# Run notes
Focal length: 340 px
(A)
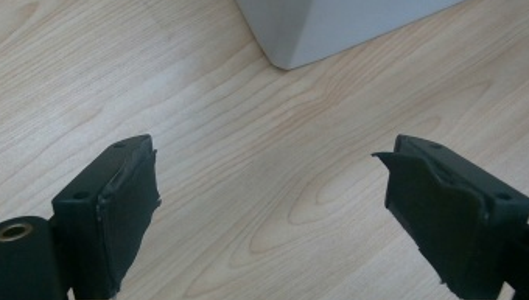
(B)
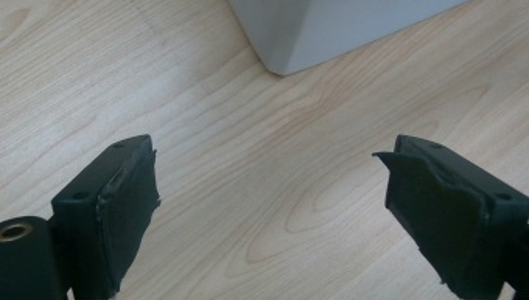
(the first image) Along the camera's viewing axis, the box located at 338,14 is 18.1 cm out.
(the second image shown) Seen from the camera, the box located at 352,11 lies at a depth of 17.8 cm.
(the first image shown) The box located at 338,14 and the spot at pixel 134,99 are 13.5 cm apart.
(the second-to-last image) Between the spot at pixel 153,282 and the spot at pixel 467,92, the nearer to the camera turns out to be the spot at pixel 153,282.
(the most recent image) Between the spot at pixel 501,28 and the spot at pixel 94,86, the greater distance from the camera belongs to the spot at pixel 501,28.
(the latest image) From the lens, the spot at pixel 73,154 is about 20.5 cm away.
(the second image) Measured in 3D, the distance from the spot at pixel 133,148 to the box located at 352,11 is 13.7 cm.
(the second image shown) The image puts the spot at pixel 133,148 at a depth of 9.5 cm.
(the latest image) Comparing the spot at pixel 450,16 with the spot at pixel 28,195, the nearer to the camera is the spot at pixel 28,195.
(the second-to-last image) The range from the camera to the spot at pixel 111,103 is 21.8 cm.
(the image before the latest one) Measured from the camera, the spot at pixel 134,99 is 22.0 cm away.
